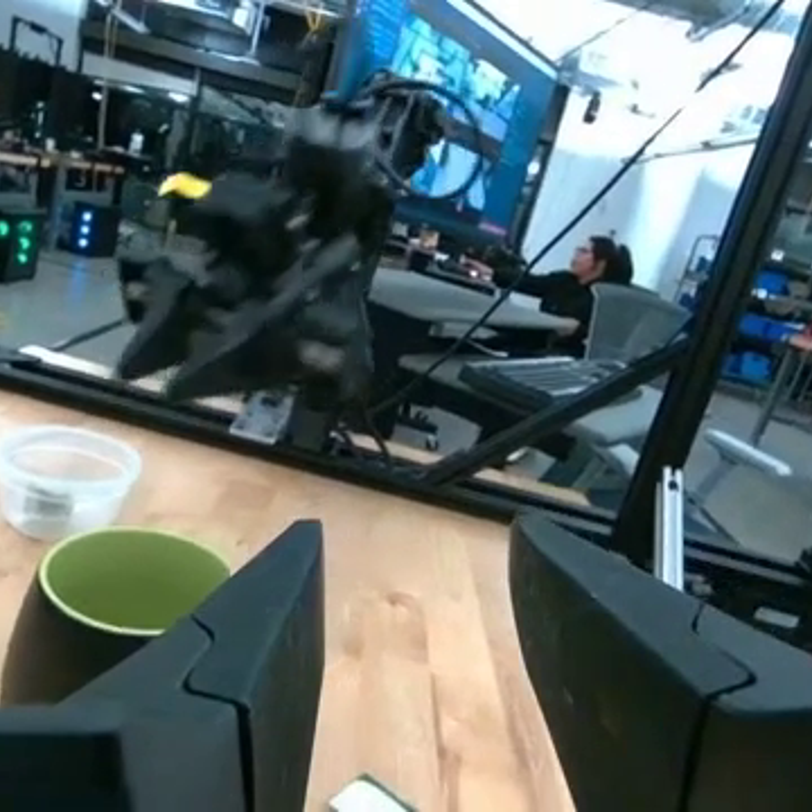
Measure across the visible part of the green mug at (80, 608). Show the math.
Actual span ≈ 9.1 cm
Edges: (4, 661), (180, 539)
Apparent span = √((180 − 4)² + (661 − 539)²) = 214 px
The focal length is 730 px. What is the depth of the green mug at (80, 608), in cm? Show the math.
Distance = focal length × actual span ÷ apparent span = 730 × 9.1 ÷ 214 = 31.0 cm
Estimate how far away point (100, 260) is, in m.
4.919
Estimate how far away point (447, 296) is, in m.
1.275
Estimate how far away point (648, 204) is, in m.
4.073
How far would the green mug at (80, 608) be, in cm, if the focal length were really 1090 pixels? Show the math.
Distance = focal length × actual span ÷ apparent span = 1090 × 9.1 ÷ 214 = 46.4 cm
